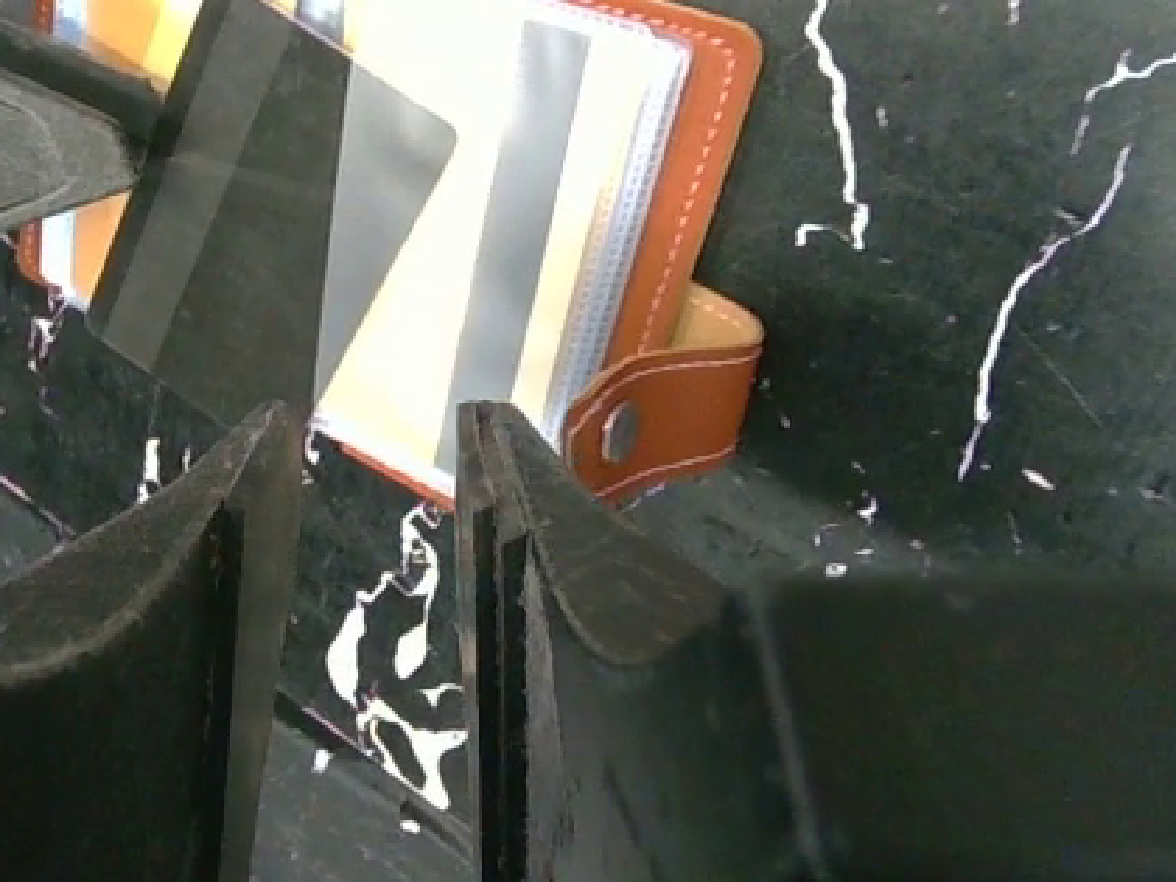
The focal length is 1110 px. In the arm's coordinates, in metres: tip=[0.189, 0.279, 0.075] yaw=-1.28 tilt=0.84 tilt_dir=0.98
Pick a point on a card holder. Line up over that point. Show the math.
Card holder: pixel (662, 413)
Going straight down, the gripper lands at: (550, 331)
Gap right in the picture ≈ 0.027 m
Gap up in the picture ≈ -0.004 m
Picture right, in the arm's axes = (cos(yaw), sin(yaw)) = (cos(-1.28), sin(-1.28)) = (0.287, -0.958)
Picture up, in the arm's axes = (-sin(yaw), cos(yaw)) = (0.958, 0.287)
Move = gap right * picture right + gap up * picture up = 0.027 * (0.287, -0.958) + (-0.004) * (0.958, 0.287) = (0.004, -0.027) m
Target = tip + move = (0.189, 0.279) + (0.004, -0.027) = (0.193, 0.252) m
Distance to move = sqrt(0.004^2 + (-0.027)^2) = 0.027 m
Already lined up (within 0.02 m)? 0.027 >= 0.02, so no
